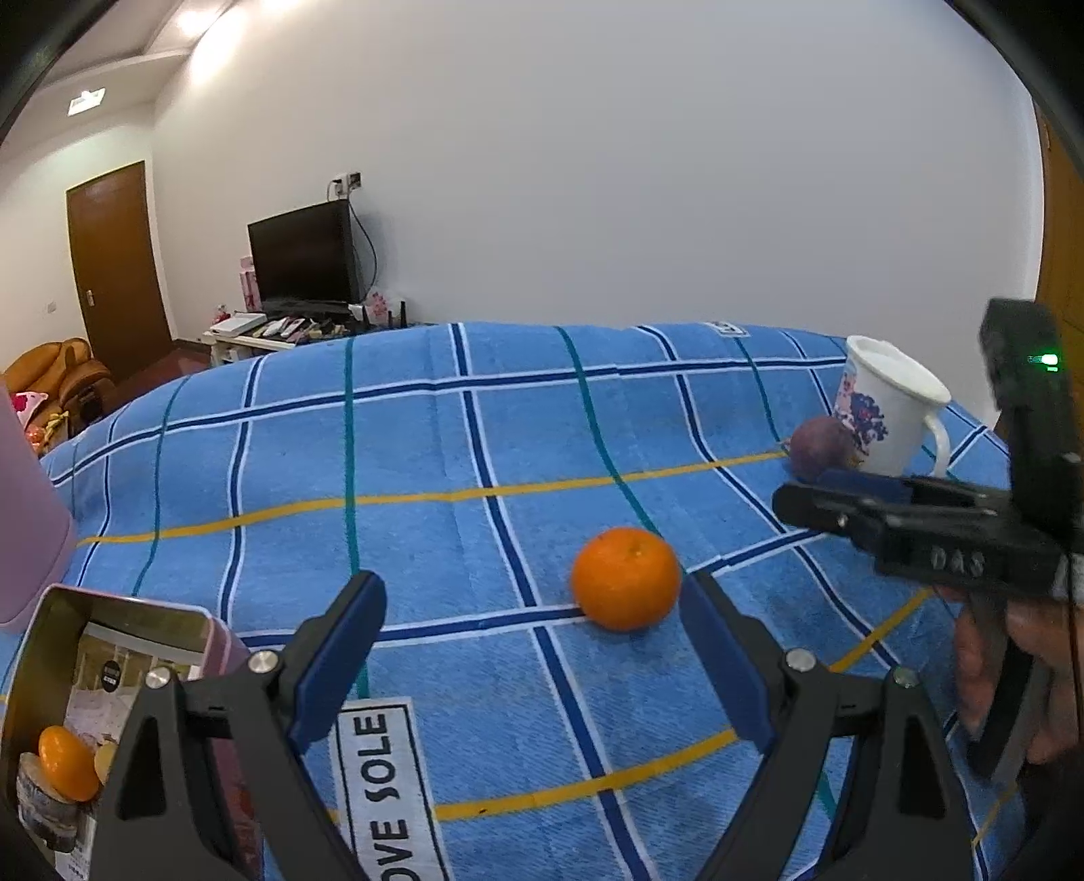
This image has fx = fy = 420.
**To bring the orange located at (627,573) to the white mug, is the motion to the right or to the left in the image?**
right

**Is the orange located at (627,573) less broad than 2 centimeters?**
no

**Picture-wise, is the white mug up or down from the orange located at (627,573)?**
up

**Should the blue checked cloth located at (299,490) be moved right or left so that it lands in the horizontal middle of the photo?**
right

